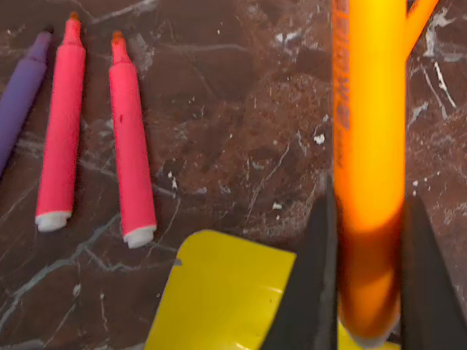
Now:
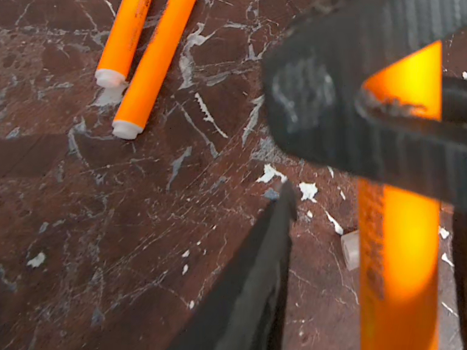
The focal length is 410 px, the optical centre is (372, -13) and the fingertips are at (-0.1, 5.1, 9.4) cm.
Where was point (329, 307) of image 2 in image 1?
out of view
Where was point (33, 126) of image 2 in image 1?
[326, 45]
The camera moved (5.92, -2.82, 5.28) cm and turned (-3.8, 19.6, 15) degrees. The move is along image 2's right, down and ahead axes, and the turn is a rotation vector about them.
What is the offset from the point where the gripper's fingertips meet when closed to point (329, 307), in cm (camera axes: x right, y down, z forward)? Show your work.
Match in image 1: out of view, so can't triangulate
Estimated depth ≈ 20.9 cm
Right of the camera ≈ -2.2 cm
Down from the camera ≈ 15.3 cm
Offset = (right, down, depth) - fingertips = (-2.2, 15.3, 20.9) - (-0.1, 5.1, 9.4) = (-2.1, 10.2, 11.5) cm
Between the fingers? no
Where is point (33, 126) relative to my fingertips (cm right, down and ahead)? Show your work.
Match in image 1: (326, 45)
Lens distortion: small
Without the rotation = (326, 45) rotated by (3.8, -19.6, -15) degrees = (190, 52)
Parallax in x = 190 - 33 = 157 px
Pixels from centre = 190 - 372 = -182 px
Depth = (focal length · move right - pixels from centre · move ahead) / parallax = (410 · 5.92 - (-182) · 5.28) / 157 = (2427.2 - (-960.96)) / 157 = 3388.16 / 157 = 21.6 cm
Right of the camera ≈ -17.9 cm
Down from the camera ≈ 6.9 cm
Offset = (right, down, depth) - fingertips = (-17.9, 6.9, 21.6) - (-0.1, 5.1, 9.4) = (-17.8, 1.8, 12.2) cm
Between the fingers? no
